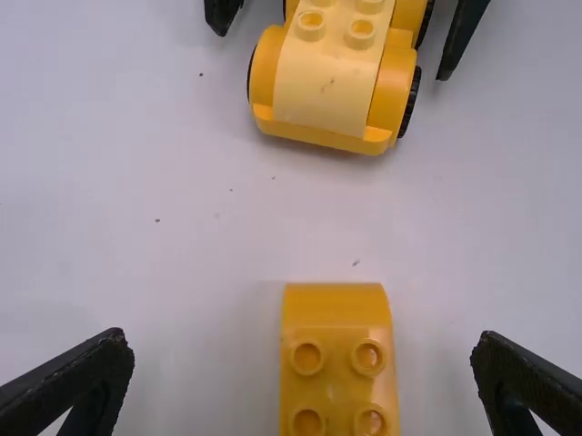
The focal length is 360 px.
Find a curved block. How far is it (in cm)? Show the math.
Position in the image: (336, 313)
Edges: (279, 359), (395, 359)
Apparent size = 395 - 279 = 116 px
True size ≈ 3.2 cm
Distance from the camera = focal length × true size / apparent size = 360 × 3.2 / 116 = 9.9 cm
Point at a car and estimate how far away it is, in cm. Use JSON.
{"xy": [332, 83], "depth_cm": 11.5}
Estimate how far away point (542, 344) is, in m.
0.12
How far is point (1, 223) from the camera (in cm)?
13.9
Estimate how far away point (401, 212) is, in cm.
13.5
